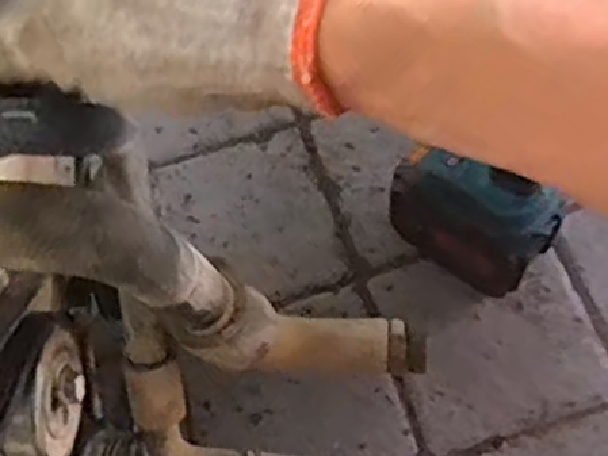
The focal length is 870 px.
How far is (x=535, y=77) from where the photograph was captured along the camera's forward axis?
0.264 meters

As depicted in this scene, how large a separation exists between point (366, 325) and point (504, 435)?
17.9cm

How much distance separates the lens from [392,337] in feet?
1.667

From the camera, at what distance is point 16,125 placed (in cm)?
30.8

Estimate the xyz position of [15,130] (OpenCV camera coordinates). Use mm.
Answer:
(-102, -34, 308)

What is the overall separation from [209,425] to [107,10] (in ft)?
1.422

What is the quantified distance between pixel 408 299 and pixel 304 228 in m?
0.103

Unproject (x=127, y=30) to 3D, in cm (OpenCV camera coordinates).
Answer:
(-5.2, -5.8, 25.8)

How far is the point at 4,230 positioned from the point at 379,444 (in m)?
0.377

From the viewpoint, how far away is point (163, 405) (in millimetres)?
465

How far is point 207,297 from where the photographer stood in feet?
1.333

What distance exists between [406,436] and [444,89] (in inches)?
16.03

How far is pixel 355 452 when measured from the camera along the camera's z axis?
24.15 inches

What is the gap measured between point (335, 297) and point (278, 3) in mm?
441

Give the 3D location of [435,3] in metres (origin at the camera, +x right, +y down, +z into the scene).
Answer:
(0.038, -0.065, 0.254)

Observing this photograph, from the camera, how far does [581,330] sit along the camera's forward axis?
2.144 ft

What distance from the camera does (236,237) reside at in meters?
0.709

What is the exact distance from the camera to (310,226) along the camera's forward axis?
0.706 m
